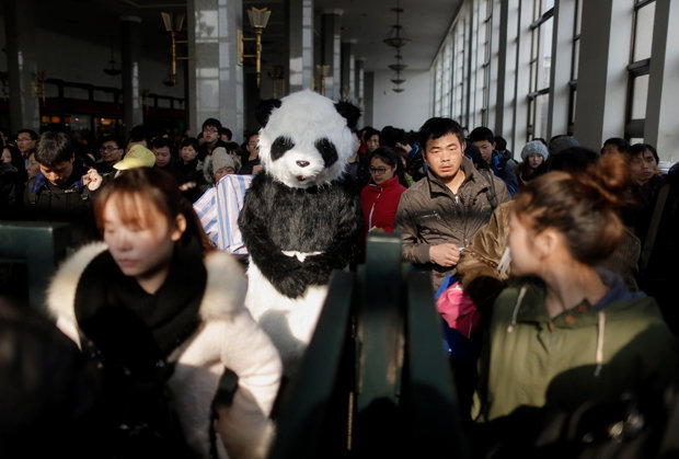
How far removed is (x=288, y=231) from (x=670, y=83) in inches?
198

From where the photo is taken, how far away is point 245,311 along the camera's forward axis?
1.62m

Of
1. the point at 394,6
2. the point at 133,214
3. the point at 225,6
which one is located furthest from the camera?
the point at 394,6

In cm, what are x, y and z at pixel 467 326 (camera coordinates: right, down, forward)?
(49, 37, 202)

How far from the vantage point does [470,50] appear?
1817 cm

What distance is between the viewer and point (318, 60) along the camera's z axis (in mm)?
20297

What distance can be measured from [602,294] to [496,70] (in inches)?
598

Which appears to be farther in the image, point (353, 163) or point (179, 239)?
point (353, 163)

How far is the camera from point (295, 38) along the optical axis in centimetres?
1359

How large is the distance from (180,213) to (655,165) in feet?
12.4

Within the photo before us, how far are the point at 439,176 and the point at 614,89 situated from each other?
18.9 feet

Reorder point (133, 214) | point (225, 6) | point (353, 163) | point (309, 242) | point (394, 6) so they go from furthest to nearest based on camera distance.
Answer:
point (394, 6), point (225, 6), point (353, 163), point (309, 242), point (133, 214)

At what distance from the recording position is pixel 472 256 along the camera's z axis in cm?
210

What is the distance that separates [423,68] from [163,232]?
36.4m

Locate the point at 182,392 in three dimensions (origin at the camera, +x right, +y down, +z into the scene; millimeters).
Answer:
(-458, 476, 1540)

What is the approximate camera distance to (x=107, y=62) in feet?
79.0

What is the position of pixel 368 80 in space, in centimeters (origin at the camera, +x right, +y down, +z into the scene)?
(194, -996, 3534)

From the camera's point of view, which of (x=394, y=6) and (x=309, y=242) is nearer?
(x=309, y=242)

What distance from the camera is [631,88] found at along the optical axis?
7.17 metres

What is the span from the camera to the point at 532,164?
589 cm

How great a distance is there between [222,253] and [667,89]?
5689 mm

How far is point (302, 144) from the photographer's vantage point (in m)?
2.58

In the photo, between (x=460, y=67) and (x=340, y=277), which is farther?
(x=460, y=67)
